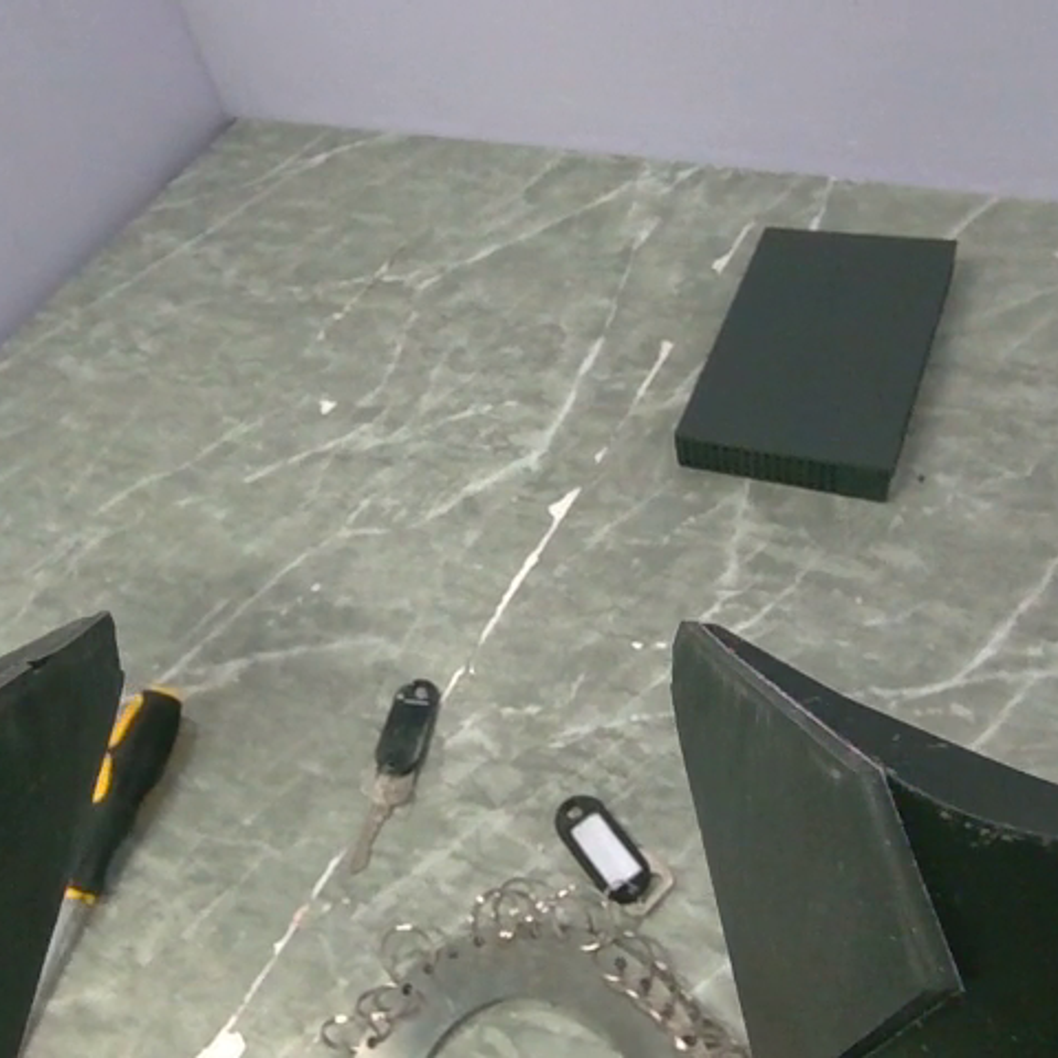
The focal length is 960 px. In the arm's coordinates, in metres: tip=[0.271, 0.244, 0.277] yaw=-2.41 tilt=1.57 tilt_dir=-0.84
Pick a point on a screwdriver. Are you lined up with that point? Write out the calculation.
Screwdriver: at (146, 726)
Where the gripper would land if lowered vertically: (646, 1029)
Gap right in the picture ≈ -0.214 m
Gap up in the picture ≈ 0.137 m
Picture right, in the arm's axes = (cos(yaw), sin(yaw)) = (cos(-2.41), sin(-2.41)) = (-0.744, -0.668)
Picture up, in the arm's axes = (-sin(yaw), cos(yaw)) = (0.668, -0.744)
Move = gap right · picture right + gap up · picture up = -0.214 · (-0.744, -0.668) + 0.137 · (0.668, -0.744) = (0.251, 0.041) m
New position = tip + move = (0.271, 0.244) + (0.251, 0.041) = (0.522, 0.285) m
Length of the move = √(0.251² + 0.041²) = 0.254 m
Lined up (within 0.02 m)? 0.254 ≥ 0.02, so no
